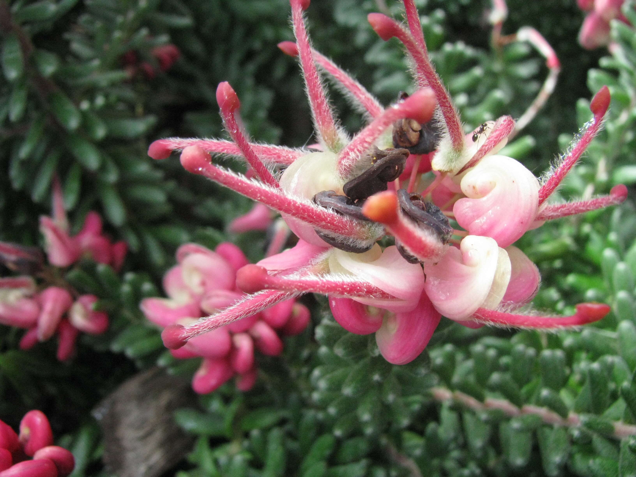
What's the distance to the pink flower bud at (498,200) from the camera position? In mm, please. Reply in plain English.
Somewhere near 67 mm.

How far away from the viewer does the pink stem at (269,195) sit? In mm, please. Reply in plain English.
Close to 63 mm.

